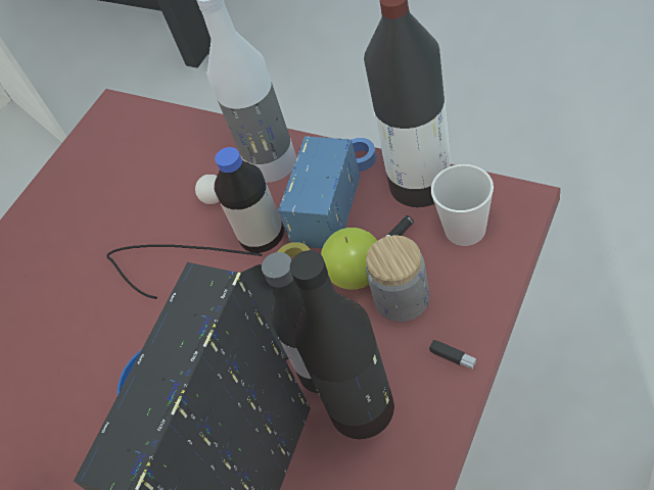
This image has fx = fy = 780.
[INFO] depth margin the box at x=320, y=190 over the bottle at x=340, y=352 (metres): 0.28
[INFO] the point at x=302, y=366 depth (metres): 0.87
[INFO] spatial distance the box at x=320, y=190 to the bottle at x=340, y=352 (metres): 0.33
[INFO] further back: the point at x=207, y=129 or the point at x=649, y=67: point at x=649, y=67
[INFO] the point at x=102, y=203 depth from viewpoint (metres): 1.17
[INFO] the point at x=218, y=124 compared to the point at x=262, y=238, nearer: point at x=262, y=238
